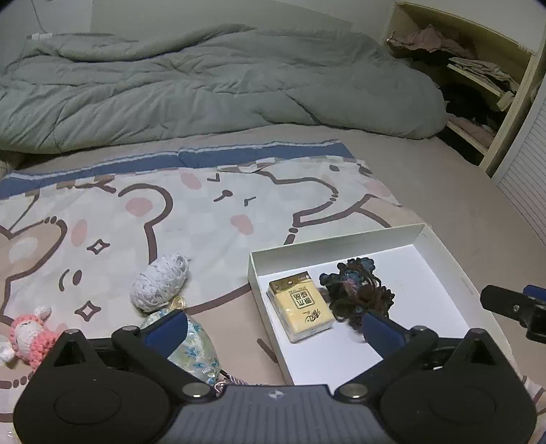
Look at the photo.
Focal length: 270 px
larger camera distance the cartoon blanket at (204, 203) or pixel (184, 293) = The cartoon blanket at (204, 203)
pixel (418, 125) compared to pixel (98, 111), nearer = Pixel (98, 111)
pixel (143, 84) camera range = 57.9 centimetres
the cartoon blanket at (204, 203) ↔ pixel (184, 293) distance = 16.4 centimetres
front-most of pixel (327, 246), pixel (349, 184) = Pixel (327, 246)
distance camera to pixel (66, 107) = 44.3 centimetres
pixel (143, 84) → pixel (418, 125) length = 94.1 centimetres
